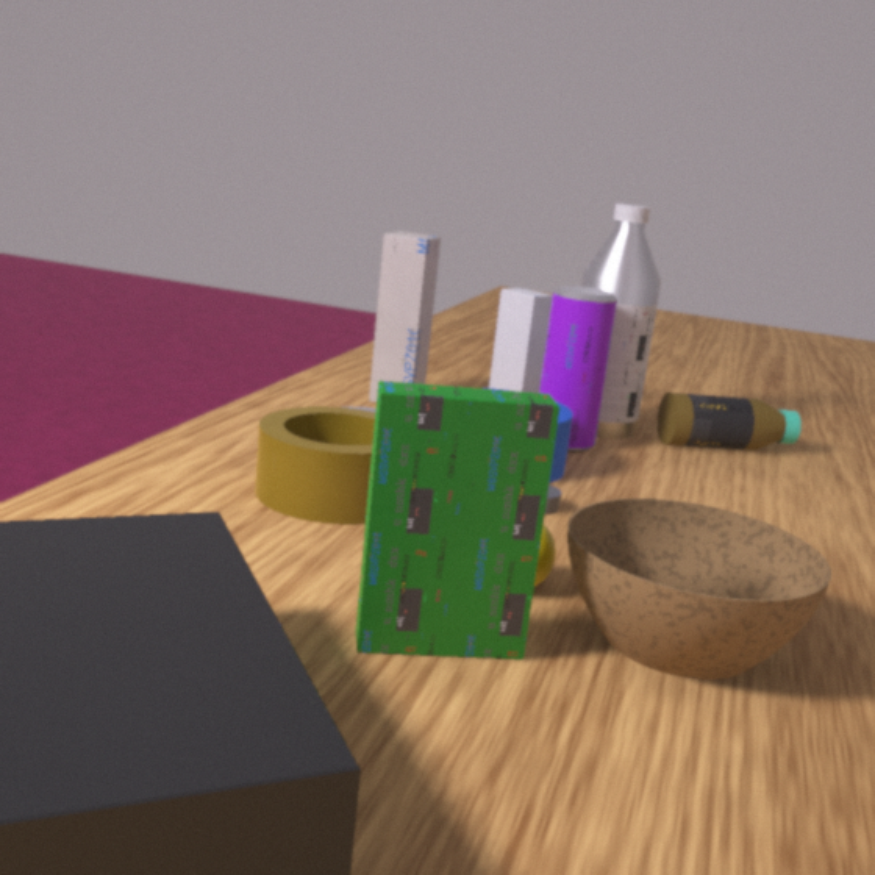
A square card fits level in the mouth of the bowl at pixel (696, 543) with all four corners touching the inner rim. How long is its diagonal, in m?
0.130
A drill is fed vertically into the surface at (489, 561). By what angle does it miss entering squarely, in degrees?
90
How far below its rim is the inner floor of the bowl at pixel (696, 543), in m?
0.053
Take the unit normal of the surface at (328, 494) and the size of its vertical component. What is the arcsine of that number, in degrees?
0
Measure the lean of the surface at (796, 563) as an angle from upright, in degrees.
14
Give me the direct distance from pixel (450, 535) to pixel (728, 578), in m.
0.189
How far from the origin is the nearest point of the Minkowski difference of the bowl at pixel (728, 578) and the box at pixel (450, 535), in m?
0.023
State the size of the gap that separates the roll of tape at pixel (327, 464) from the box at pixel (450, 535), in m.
0.145
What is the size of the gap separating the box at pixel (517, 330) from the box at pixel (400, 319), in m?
0.061
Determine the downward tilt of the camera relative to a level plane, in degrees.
16
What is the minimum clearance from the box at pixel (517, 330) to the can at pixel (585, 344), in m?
0.056
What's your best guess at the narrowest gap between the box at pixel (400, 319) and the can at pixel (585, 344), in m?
0.124
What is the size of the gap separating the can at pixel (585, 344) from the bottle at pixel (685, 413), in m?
0.071
